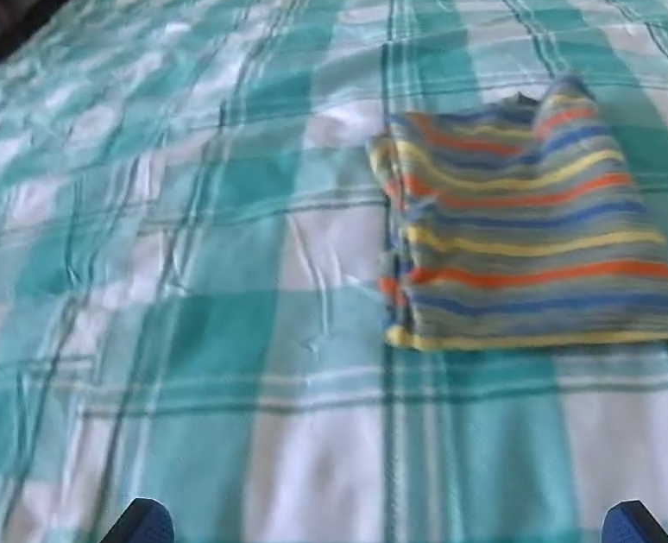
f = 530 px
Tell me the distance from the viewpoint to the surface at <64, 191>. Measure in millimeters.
502
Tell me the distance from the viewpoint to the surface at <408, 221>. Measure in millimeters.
334
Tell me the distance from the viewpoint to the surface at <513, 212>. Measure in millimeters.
349
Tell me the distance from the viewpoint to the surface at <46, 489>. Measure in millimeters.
286
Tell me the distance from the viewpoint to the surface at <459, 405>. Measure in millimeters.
274
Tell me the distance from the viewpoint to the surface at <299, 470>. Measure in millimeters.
269
